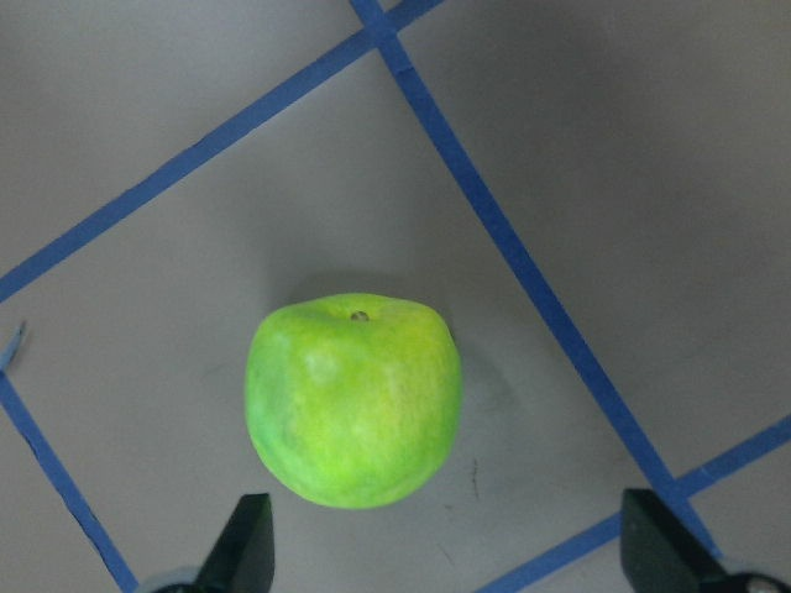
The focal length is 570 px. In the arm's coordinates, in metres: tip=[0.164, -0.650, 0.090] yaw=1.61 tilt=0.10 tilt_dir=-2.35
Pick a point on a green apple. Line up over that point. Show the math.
Green apple: at (352, 382)
Where the gripper would land: (443, 460)
Offset right in the picture ≈ -0.029 m
Offset up in the picture ≈ 0.030 m
Picture right, in the arm's axes = (cos(yaw), sin(yaw)) = (cos(1.61), sin(1.61)) = (-0.039, 0.999)
Picture up, in the arm's axes = (-sin(yaw), cos(yaw)) = (-0.999, -0.039)
Move = offset right * picture right + offset up * picture up = -0.029 * (-0.039, 0.999) + 0.030 * (-0.999, -0.039) = (-0.029, -0.030) m
New position = tip + move = (0.164, -0.650) + (-0.029, -0.030) = (0.135, -0.680) m
Distance to move = sqrt((-0.029)^2 + (-0.030)^2) = 0.042 m
Lined up to begin with (within 0.02 m)? 0.042 >= 0.02, so no
